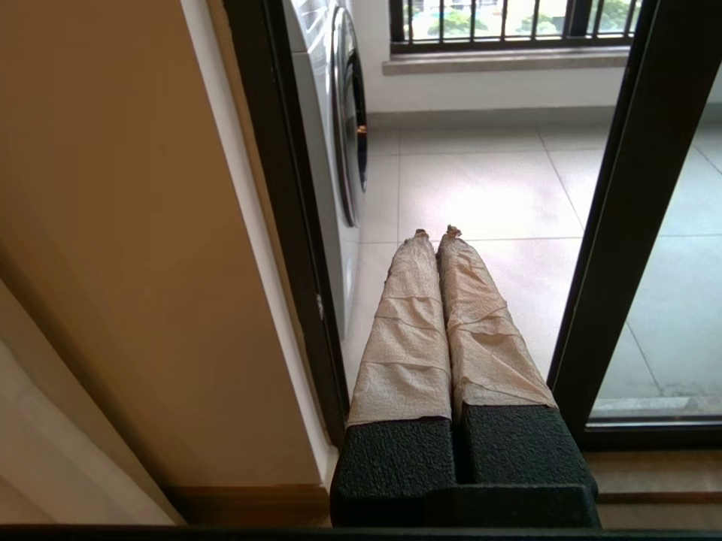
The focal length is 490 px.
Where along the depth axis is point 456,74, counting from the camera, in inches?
Approximately 92.6in.
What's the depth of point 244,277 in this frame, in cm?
Approximately 66.7cm.
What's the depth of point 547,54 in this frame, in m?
Approximately 2.257m.
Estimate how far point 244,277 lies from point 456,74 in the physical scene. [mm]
Approximately 2039mm.
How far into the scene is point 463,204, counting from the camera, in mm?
Approximately 1947mm.
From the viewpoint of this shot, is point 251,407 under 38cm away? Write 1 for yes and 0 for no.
0
